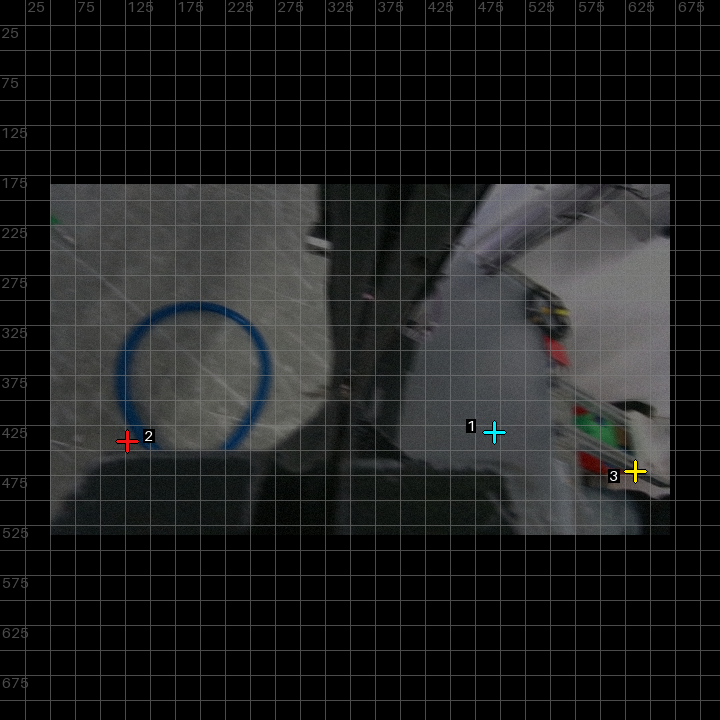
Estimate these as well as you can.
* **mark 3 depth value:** 77.5 centimeters.
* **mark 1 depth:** 60.5 centimeters.
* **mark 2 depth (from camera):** 34.6 centimeters.
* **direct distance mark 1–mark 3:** 47.8 centimeters.
